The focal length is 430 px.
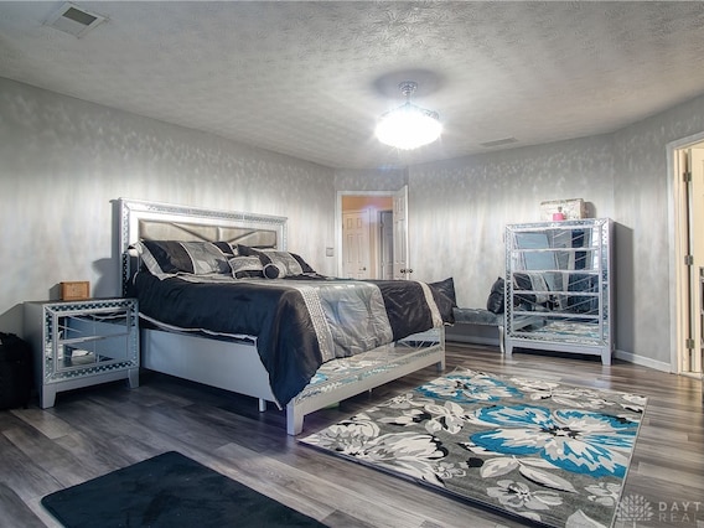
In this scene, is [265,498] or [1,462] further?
[1,462]

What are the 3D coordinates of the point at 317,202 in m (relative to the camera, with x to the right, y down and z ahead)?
(-0.49, -0.88, 6.15)

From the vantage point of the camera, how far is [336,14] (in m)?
2.47

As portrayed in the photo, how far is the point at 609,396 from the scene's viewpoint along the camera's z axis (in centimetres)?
323

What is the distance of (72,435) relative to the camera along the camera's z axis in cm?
256

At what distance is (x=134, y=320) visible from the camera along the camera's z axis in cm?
363

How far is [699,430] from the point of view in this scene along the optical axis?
2.52 m

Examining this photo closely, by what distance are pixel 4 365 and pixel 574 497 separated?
357 cm

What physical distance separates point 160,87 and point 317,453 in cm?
309

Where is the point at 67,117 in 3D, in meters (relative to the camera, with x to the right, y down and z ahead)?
(-2.45, -1.27, 3.71)

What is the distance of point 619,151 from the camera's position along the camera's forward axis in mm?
4684

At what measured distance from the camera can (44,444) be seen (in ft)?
7.96

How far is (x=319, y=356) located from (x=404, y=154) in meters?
3.89

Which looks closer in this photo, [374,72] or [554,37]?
[554,37]

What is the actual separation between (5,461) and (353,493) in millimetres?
1818

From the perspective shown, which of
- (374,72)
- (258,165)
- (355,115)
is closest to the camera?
(374,72)

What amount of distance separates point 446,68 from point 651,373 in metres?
3.32

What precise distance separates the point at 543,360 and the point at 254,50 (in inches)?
158

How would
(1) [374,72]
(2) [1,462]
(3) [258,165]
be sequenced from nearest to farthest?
(2) [1,462], (1) [374,72], (3) [258,165]

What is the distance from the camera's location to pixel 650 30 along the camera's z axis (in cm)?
264

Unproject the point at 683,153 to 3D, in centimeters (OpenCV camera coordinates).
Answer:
(313, -105, 399)

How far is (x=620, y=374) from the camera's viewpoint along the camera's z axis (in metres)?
3.91

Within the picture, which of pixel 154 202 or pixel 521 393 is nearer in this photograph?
pixel 521 393
